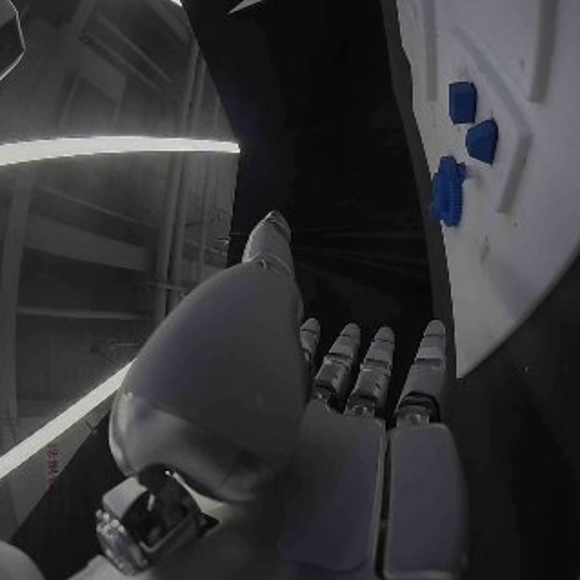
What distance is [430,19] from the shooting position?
14.7 cm

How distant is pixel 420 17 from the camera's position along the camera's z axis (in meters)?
0.150

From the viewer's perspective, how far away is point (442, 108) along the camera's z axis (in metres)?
0.186

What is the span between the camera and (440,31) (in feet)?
0.457

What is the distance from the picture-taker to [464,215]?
0.175m

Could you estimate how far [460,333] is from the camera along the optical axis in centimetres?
19.6
